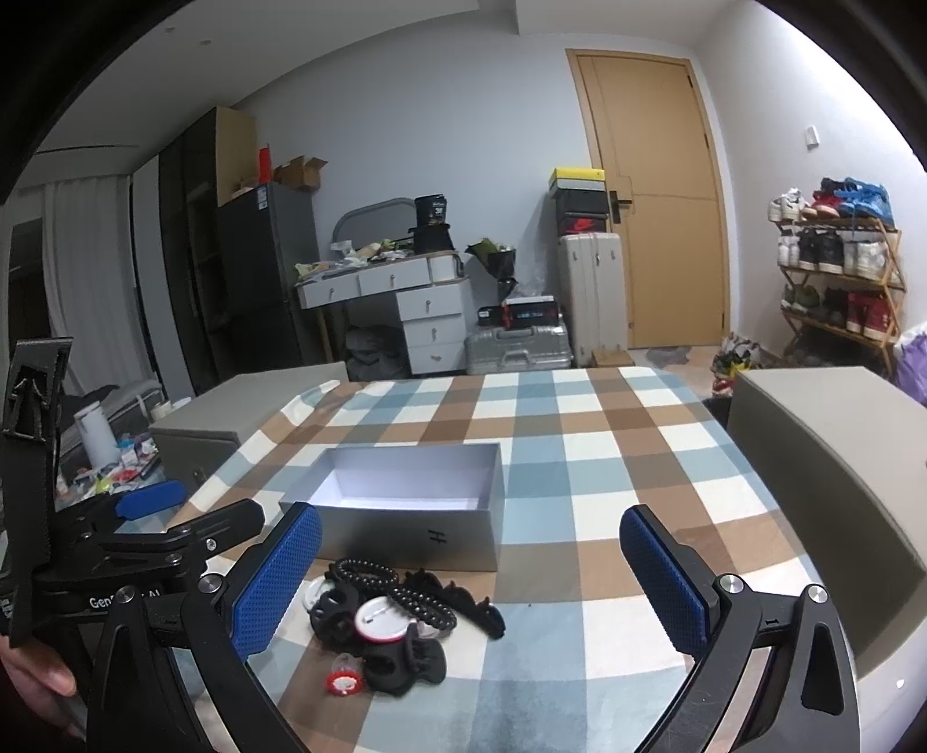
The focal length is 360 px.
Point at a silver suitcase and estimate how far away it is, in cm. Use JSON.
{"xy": [493, 351], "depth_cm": 158.9}
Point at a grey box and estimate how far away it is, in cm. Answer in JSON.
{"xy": [445, 492], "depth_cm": 34.4}
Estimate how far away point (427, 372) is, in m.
1.95
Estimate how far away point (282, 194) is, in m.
1.70
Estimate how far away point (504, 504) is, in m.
0.33
